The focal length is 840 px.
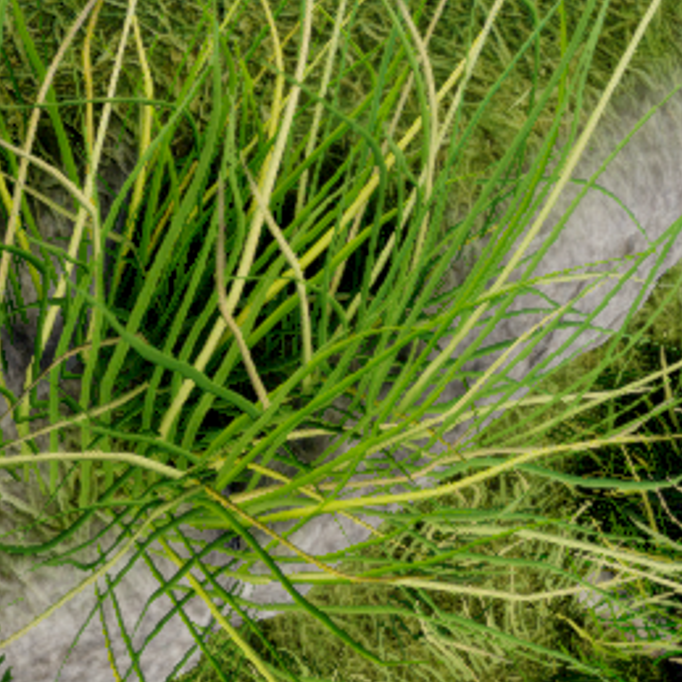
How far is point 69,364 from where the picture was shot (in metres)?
1.44

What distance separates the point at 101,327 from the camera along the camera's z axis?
1144mm

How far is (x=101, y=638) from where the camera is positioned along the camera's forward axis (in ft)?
4.74

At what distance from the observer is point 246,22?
1.67 meters

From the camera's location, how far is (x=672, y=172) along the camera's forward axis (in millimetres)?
1850

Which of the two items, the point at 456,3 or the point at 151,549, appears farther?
the point at 456,3

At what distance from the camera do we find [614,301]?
1879mm

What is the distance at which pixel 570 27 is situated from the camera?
6.02ft

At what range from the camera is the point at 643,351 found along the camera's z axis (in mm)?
2935

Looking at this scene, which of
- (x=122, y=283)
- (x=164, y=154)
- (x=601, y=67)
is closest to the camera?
(x=164, y=154)

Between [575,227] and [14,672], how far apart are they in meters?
1.29

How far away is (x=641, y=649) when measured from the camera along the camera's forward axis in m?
2.75

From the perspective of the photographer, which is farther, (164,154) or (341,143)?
(341,143)

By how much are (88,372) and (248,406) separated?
206 mm

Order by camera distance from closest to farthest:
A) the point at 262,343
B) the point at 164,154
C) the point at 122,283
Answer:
the point at 164,154 < the point at 122,283 < the point at 262,343

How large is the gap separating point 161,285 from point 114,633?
60 cm

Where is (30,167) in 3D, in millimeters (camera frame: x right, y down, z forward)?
(-524, -299, 1387)

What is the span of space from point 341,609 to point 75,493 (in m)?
0.48

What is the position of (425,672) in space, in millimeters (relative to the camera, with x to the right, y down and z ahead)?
(270, 1047, 2864)

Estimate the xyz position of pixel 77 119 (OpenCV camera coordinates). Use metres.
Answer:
(-0.46, -0.40, 1.44)

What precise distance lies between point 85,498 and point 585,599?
185 cm

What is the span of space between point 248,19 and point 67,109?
1.48 feet
